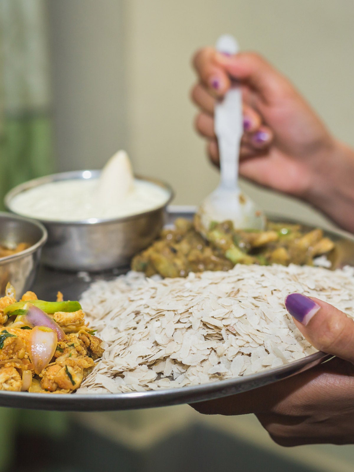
How much farther from the camera is the small steel bowl at 95,233 than the sliced red onion at 41,347? approx. 4.2 inches
Depth to the green vegetable piece at 44,306, please. approx. 14.6 inches
Any idea how far the white plastic ladle at 228,155 is from the green vegetable piece at 44,306? approx. 8.2 inches
distance from camera to the white plastic ladle at 228,155? approx. 20.5 inches
Depth reading at the spot at 88,245? approx. 18.0 inches
